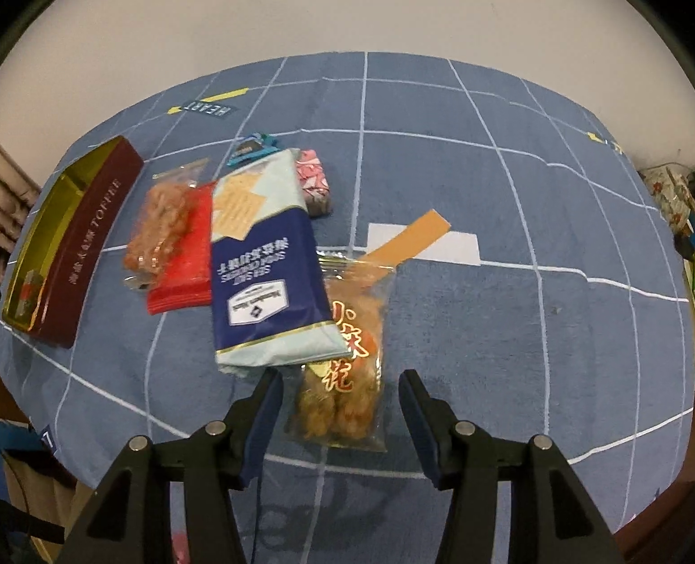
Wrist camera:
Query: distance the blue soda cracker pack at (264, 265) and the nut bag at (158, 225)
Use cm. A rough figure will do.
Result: approximately 11cm
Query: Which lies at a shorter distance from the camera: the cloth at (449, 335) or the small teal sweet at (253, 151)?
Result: the cloth
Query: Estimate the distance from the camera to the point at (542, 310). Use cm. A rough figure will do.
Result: approximately 15cm
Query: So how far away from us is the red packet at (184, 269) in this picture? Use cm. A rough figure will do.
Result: approximately 16cm
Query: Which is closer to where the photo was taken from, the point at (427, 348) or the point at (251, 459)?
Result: the point at (251, 459)
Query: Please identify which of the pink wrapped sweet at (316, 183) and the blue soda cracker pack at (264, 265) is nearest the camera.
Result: the blue soda cracker pack
